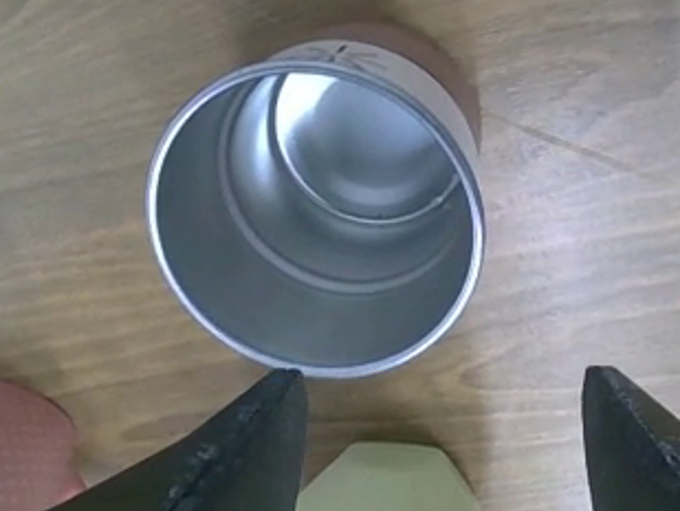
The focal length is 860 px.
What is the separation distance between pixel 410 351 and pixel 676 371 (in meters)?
0.128

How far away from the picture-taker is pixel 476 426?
12.12 inches

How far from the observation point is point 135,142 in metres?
0.288

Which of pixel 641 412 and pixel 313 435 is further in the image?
pixel 313 435

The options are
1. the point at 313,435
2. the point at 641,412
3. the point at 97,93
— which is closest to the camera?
the point at 641,412

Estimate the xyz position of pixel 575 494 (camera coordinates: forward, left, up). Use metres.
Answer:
(0.312, -0.088, -0.090)

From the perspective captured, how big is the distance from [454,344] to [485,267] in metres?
0.032

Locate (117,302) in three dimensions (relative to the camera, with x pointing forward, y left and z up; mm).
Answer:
(316, 78, -17)

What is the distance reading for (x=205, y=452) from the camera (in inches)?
4.12

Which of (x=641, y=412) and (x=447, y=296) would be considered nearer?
(x=641, y=412)

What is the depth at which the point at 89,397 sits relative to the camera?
13.26 inches

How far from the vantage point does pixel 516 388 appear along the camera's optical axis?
0.298 meters

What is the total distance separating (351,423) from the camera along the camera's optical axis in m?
0.318

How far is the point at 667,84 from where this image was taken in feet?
0.803

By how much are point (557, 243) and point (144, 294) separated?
145mm

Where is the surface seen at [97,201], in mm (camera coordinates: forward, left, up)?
(300, 80, 18)

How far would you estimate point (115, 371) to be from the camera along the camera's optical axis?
329 mm

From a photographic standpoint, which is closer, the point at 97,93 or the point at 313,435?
the point at 97,93

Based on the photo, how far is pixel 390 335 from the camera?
21.5cm

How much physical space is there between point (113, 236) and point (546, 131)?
0.494ft

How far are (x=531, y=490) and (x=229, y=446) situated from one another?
23.4 centimetres

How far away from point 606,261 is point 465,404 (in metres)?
0.074

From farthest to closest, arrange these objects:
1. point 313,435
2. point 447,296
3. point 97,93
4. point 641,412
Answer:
point 313,435 → point 97,93 → point 447,296 → point 641,412
